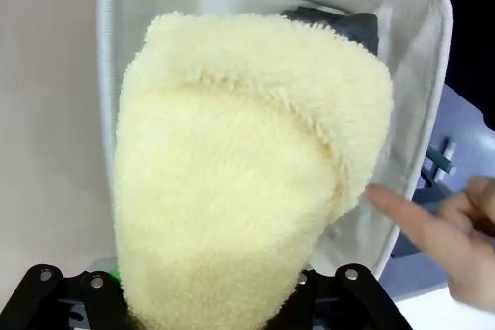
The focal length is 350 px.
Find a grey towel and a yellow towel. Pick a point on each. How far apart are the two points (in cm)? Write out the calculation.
Grey towel: at (342, 25), depth ≈ 22.0 cm
Yellow towel: at (243, 192), depth ≈ 7.9 cm
Difference in the image plane ≈ 12.9 cm
Depth difference = 22.0 - 7.9 = 14.1 cm
Total distance = √(difference in the image plane² + depth difference²) = √(12.9² + 14.1²) = 19.1 cm
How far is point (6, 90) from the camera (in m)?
0.277
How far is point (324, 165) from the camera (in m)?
0.079
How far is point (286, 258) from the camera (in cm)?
8.5
